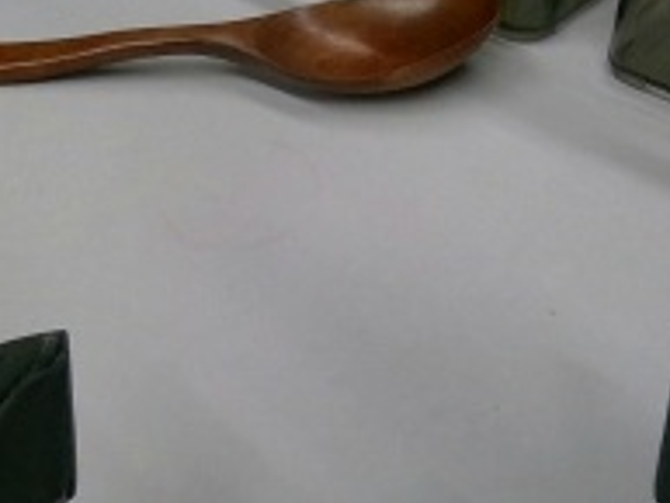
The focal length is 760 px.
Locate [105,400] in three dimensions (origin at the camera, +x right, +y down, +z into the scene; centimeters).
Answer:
(-4.5, 3.0, 14.5)

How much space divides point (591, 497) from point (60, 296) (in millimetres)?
116

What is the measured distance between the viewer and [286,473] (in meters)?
0.132

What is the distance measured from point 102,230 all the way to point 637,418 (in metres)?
0.123

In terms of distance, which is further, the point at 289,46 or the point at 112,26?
the point at 112,26

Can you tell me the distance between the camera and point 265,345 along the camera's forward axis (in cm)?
15.2

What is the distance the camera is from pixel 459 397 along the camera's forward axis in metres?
0.141

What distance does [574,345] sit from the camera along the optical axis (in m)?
0.147

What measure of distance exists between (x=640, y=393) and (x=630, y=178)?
0.195 ft

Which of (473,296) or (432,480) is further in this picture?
(473,296)

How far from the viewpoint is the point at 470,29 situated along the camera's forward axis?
197mm

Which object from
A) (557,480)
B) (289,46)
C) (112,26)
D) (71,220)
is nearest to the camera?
(557,480)

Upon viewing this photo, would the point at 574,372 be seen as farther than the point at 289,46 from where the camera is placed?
No

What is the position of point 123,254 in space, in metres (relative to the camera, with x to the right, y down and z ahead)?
(-0.049, 0.001, 0.172)

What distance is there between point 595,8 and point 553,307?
0.371 ft

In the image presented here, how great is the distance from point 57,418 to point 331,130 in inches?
5.07

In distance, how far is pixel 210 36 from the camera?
0.693 ft

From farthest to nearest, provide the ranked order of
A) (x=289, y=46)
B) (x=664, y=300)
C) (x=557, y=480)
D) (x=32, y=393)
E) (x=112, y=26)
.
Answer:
(x=112, y=26), (x=289, y=46), (x=664, y=300), (x=557, y=480), (x=32, y=393)

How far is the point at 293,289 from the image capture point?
0.162 metres

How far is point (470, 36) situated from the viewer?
19.7 cm

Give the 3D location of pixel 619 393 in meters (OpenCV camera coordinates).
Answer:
(0.052, 0.026, 0.140)

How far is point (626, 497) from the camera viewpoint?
0.125 metres

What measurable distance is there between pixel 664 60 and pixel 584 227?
5.4 centimetres
